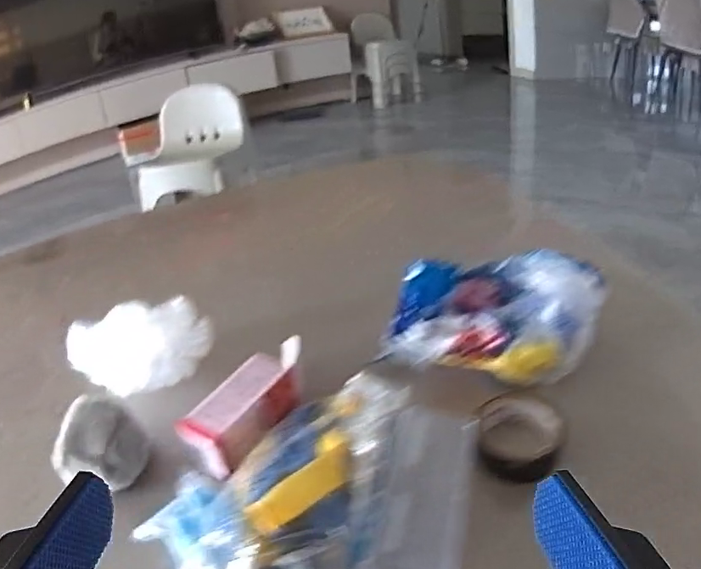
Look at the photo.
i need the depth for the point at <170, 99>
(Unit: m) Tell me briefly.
Roughly 1.47 m from the viewpoint.
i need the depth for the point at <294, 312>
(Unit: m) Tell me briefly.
Roughly 0.39 m from the viewpoint.
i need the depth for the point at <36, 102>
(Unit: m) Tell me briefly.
Roughly 2.15 m from the viewpoint.
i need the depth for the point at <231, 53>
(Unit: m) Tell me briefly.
Roughly 2.44 m from the viewpoint.
